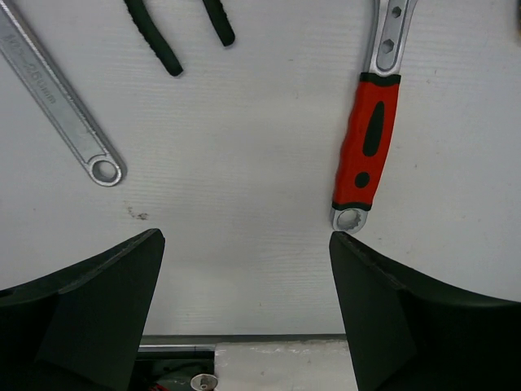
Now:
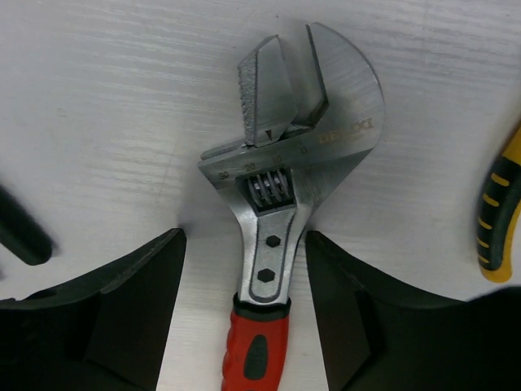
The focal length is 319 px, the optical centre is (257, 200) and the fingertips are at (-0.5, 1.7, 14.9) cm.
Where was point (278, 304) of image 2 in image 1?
[393, 74]
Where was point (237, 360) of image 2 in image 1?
[360, 131]
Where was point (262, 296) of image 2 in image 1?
[383, 66]
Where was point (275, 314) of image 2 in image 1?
[393, 78]
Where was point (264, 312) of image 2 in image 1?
[385, 78]
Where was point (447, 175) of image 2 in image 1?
out of view
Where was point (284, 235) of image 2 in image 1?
[404, 5]
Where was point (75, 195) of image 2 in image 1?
out of view
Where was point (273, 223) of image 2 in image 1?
out of view
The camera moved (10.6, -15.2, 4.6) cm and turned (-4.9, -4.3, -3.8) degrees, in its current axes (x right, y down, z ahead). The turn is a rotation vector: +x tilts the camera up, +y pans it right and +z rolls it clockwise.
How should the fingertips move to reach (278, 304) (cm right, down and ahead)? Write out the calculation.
Match in image 1: (393, 74)
Lens distortion: small
Corrected for the turn = (393, 74) rotated by (4.9, 4.3, 3.8) degrees = (438, 47)
Shift in y = 47 - 304 = -257 px
Pixels from centre = 47 - 200 = -153 px
Depth = (focal length * move down - pixels from centre * move ahead) / shift = (319 * (-15.2) - (-153) * 4.6) / (-257) = (-4848.8 - (-703.8)) / (-257) = -4145 / (-257) = 16.1 cm
Right of the camera = (x - centre x) * depth / focal length = (278 - 257) * 16.1 / 319 = 1.1 cm
Down from the camera = (y - centre y) * depth / focal length = (304 - 200) * 16.1 / 319 = 5.2 cm
Offset = (right, down, depth) - fingertips = (1.1, 5.2, 16.1) - (-0.5, 1.7, 14.9) = (1.6, 3.5, 1.2) cm
Is that point where the fingertips would close? no
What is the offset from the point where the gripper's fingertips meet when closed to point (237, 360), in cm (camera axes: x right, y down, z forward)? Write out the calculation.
Match in image 1: (360, 131)
Lens distortion: small
Corrected for the turn = (360, 131) rotated by (4.9, 4.3, 3.8) degrees = (395, 108)
Shift in y = 108 - 360 = -252 px
Pixels from centre = 108 - 200 = -92 px
Depth = (focal length * move down - pixels from centre * move ahead) / shift = (319 * (-15.2) - (-92) * 4.6) / (-252) = (-4848.8 - (-423.2)) / (-252) = -4425.6 / (-252) = 17.6 cm
Right of the camera = (x - centre x) * depth / focal length = (237 - 257) * 17.6 / 319 = -1.1 cm
Down from the camera = (y - centre y) * depth / focal length = (360 - 200) * 17.6 / 319 = 8.8 cm
Offset = (right, down, depth) - fingertips = (-1.1, 8.8, 17.6) - (-0.5, 1.7, 14.9) = (-0.6, 7.1, 2.7) cm
Is that point where the fingertips would close? no
